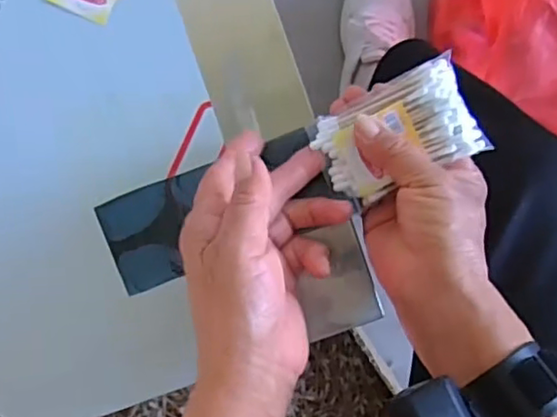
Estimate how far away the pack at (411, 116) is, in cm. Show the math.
Opposite edges: (326, 173), (467, 106)
True size ≈ 9.0 cm
Size in pixels = √((467 - 326)² + (173 - 106)²) = 156 px
Focal length ≈ 620 px
Depth = focal length · true size / size in pixels = 620 · 9.0 / 156 = 35.8 cm
